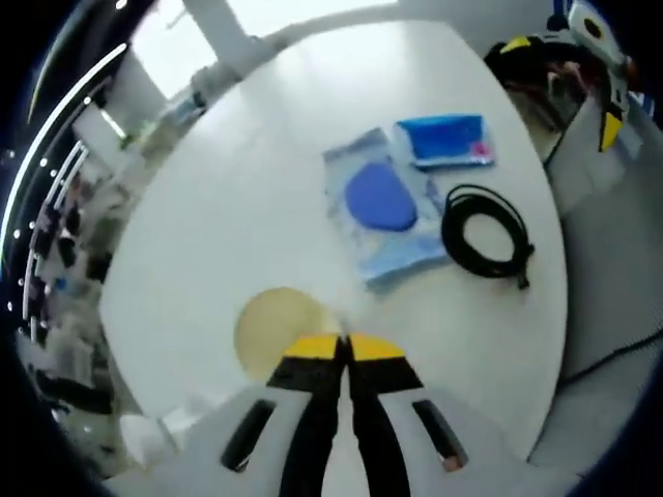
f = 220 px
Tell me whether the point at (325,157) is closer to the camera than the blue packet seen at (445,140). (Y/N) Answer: N
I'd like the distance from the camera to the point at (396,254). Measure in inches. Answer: 8.7
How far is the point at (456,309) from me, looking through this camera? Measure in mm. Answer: 188
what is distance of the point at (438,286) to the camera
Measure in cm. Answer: 20.3
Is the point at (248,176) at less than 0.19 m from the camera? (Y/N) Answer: N
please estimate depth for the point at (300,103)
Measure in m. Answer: 0.472
